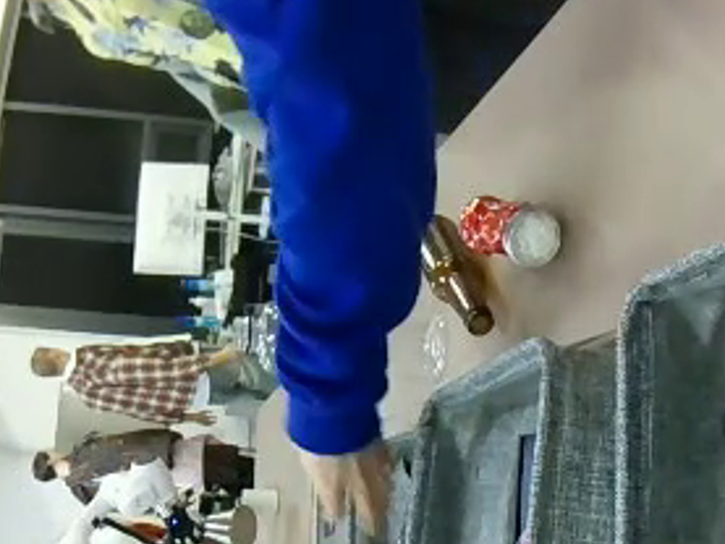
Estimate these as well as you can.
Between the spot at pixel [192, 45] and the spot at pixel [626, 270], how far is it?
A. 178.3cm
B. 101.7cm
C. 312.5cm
B. 101.7cm
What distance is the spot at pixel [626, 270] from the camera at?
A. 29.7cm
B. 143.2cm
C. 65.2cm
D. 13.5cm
C. 65.2cm
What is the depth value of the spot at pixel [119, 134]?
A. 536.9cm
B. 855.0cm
A. 536.9cm
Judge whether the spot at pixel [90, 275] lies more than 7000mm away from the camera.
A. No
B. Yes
A. No
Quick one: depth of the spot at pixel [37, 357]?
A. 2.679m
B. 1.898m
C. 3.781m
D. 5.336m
D. 5.336m
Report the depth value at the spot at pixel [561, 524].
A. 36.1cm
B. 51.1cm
B. 51.1cm
